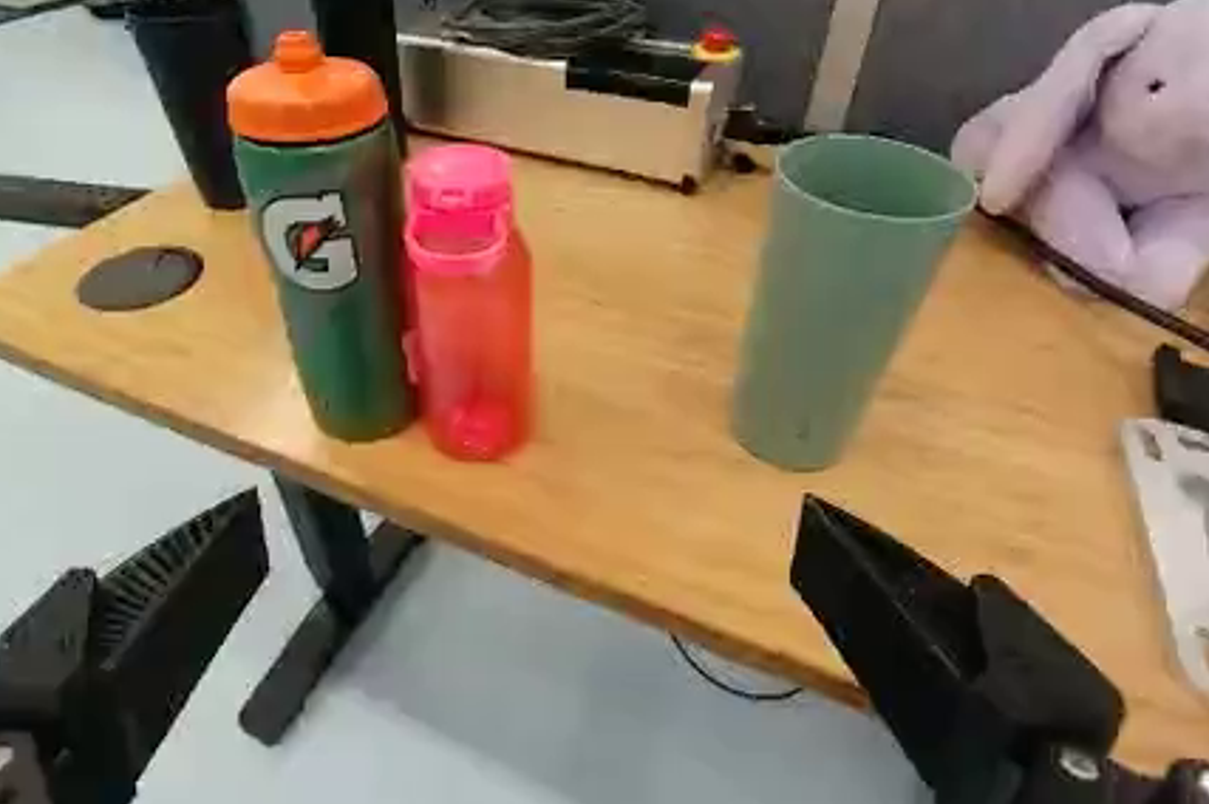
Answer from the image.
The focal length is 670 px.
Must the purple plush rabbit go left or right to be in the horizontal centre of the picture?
Left.
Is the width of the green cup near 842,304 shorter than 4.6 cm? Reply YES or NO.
NO.
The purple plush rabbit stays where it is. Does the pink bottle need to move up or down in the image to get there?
Up.
